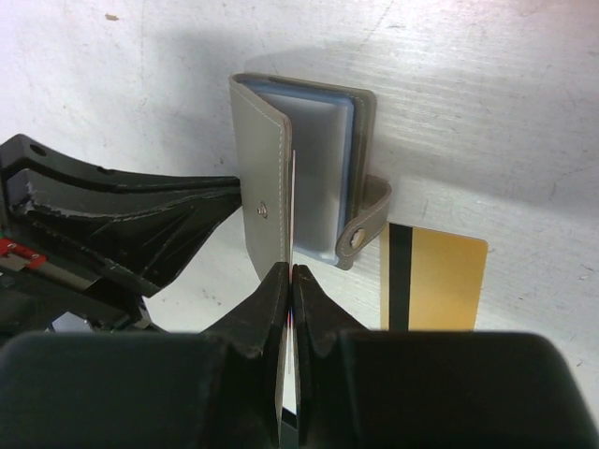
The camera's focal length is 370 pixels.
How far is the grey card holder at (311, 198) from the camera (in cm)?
19.0
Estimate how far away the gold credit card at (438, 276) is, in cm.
20.0
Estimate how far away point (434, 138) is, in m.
0.162
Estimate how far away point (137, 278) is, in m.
0.202
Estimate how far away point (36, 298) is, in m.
0.171
